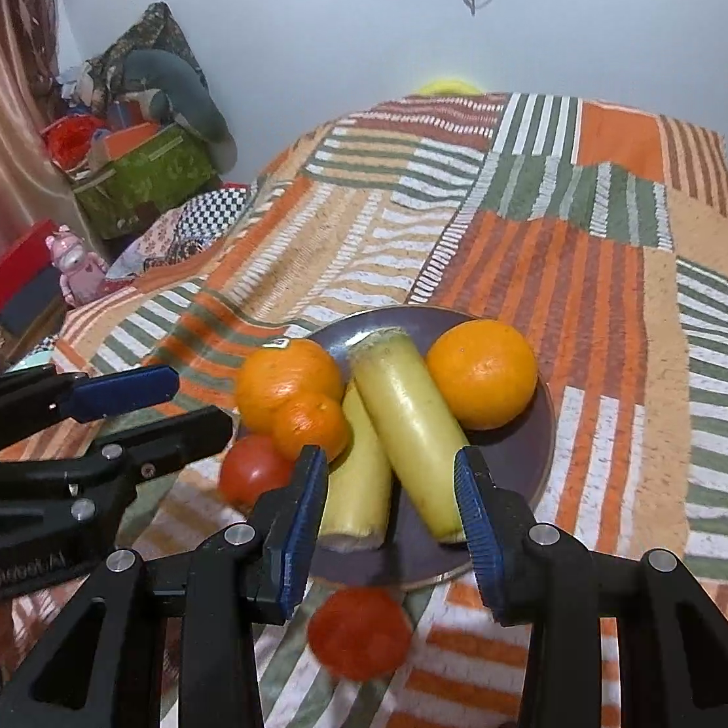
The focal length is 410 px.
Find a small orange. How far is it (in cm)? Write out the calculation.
Position in the image: (481, 365)
Edge pixels: (460, 324), (513, 418)
Span in the image = sqrt((513 - 460)^2 + (418 - 324)^2) = 108 px
Physical span ≈ 5.9 cm
Distance = focal length * physical span / span in the image = 410 * 5.9 / 108 = 22.4 cm
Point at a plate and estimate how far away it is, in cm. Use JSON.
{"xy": [517, 451], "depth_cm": 21.1}
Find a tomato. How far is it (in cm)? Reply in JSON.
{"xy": [252, 469], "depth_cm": 19.0}
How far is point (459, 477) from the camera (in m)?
0.11
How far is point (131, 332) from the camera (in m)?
0.35
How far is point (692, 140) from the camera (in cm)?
38.1
